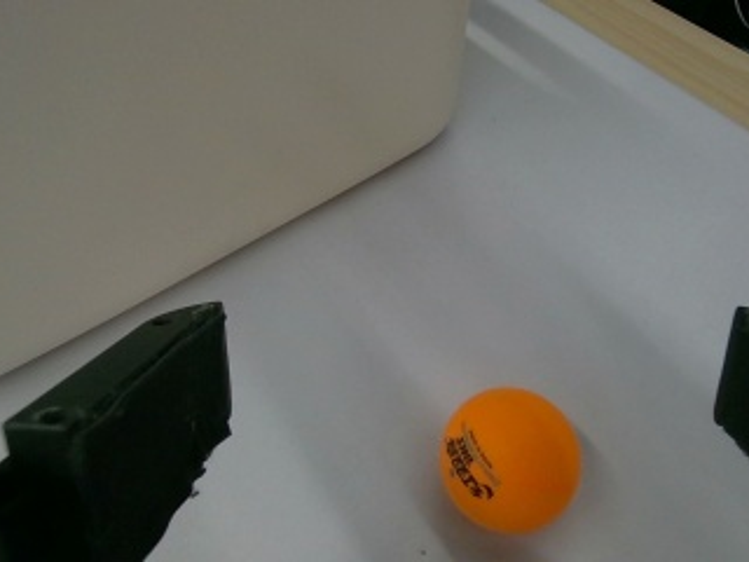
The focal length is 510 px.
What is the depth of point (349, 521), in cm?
15.7
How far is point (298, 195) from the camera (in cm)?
19.9
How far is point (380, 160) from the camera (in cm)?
21.5
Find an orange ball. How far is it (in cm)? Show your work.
Pixel: (509, 457)
Opposite edges: (510, 389), (510, 532)
Size in pixels = 532 - 389 = 143 px
Real size ≈ 3.8 cm
Distance = focal length * real size / size in pixels = 510 * 3.8 / 143 = 13.6 cm
